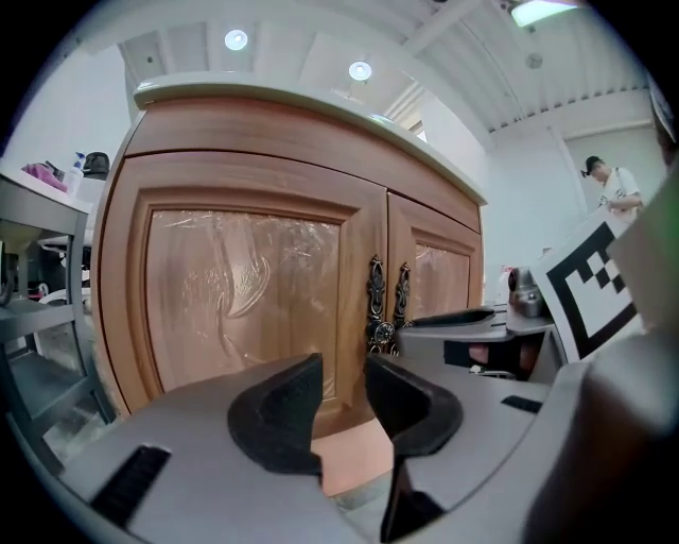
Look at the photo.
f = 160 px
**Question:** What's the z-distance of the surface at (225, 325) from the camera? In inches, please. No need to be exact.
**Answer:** Depth: 4 inches.

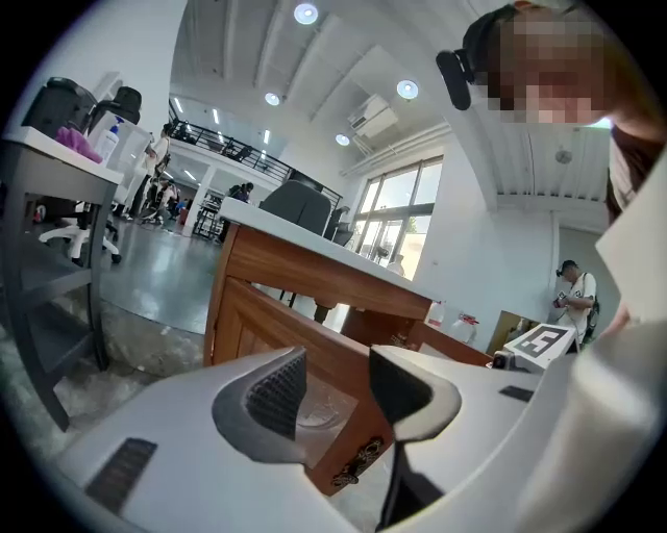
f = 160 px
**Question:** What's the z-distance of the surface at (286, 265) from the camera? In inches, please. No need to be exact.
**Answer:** Depth: 9 inches.

